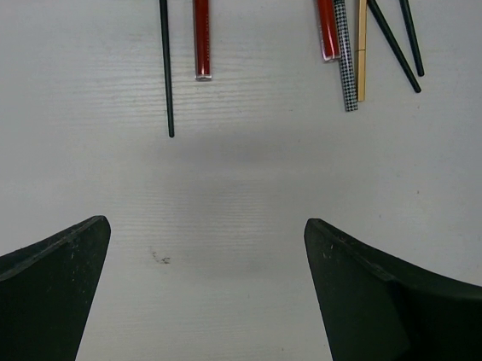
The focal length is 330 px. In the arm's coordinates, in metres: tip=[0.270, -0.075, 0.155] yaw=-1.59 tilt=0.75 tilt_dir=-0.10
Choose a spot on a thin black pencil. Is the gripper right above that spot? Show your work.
Thin black pencil: pixel (380, 20)
Spot straight below the gripper: (202, 183)
Error right in the picture: about 0.143 m
Error up in the picture: about 0.131 m
Picture right, in the arm's axes = (cos(yaw), sin(yaw)) = (cos(-1.59), sin(-1.59)) = (-0.019, -1.000)
Picture up, in the arm's axes = (-sin(yaw), cos(yaw)) = (1.000, -0.019)
Move = error right * picture right + error up * picture up = 0.143 * (-0.019, -1.000) + 0.131 * (1.000, -0.019) = (0.128, -0.145) m
New position = tip + move = (0.270, -0.075) + (0.128, -0.145) = (0.398, -0.220) m
Length of the move = sqrt(0.128^2 + (-0.145)^2) = 0.193 m
Lined up (within 0.02 m)? 0.193 >= 0.02, so no
